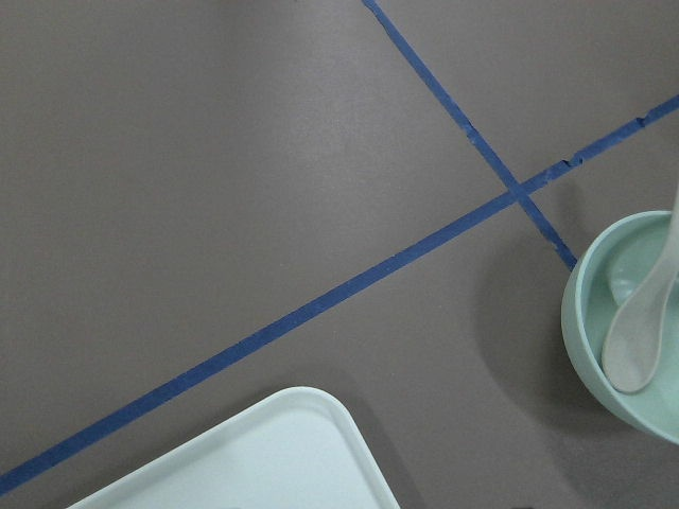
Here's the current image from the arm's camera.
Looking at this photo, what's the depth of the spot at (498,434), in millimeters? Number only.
297
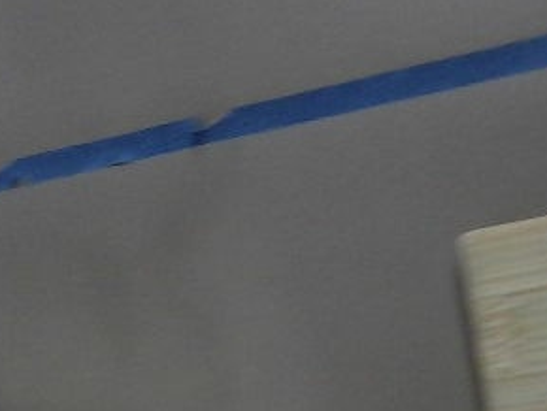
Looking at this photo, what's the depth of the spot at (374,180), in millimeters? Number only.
272
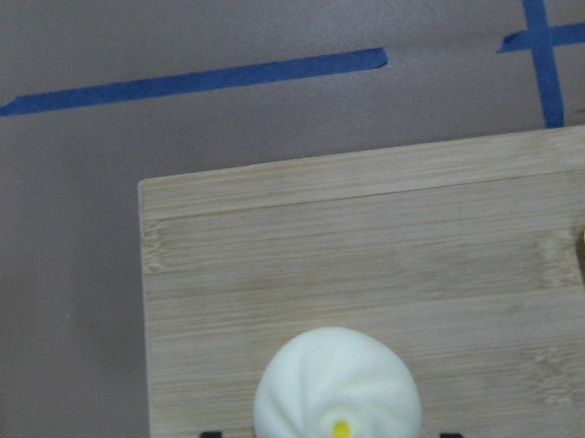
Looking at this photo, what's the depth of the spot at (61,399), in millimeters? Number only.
188
